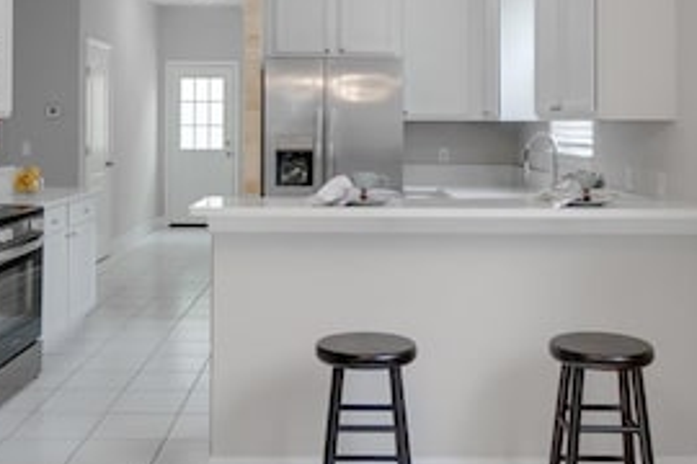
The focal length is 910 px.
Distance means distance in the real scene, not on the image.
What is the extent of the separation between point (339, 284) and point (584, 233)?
3.07 ft

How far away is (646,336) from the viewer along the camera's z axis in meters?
3.49

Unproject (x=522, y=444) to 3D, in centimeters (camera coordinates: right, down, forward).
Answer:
(65, 78, 350)

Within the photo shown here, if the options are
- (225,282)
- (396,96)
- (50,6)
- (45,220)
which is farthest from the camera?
(50,6)

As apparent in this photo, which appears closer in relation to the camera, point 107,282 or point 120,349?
point 120,349

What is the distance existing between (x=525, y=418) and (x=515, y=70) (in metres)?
2.90

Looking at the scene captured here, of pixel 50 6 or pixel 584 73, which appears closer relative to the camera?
pixel 584 73

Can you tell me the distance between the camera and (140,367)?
5238 mm

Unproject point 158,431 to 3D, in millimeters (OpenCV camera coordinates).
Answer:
(-844, 874, 4145)

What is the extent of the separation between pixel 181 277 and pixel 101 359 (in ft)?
9.42

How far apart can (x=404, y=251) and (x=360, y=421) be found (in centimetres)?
67

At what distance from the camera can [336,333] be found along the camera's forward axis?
342cm

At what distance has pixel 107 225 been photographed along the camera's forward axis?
30.1 ft

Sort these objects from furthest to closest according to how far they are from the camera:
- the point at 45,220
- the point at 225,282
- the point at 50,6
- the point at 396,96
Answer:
the point at 50,6 → the point at 396,96 → the point at 45,220 → the point at 225,282

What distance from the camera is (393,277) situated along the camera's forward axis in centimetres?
345

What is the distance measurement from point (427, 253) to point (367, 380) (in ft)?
1.72

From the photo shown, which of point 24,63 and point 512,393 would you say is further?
point 24,63

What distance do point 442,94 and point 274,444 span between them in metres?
3.57

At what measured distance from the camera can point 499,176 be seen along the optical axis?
6.81 metres

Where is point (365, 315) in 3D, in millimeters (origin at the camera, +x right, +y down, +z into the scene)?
(61, 305, 3466)

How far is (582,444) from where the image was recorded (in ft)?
11.6

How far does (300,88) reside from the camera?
239 inches

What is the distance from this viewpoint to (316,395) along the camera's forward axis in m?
3.49
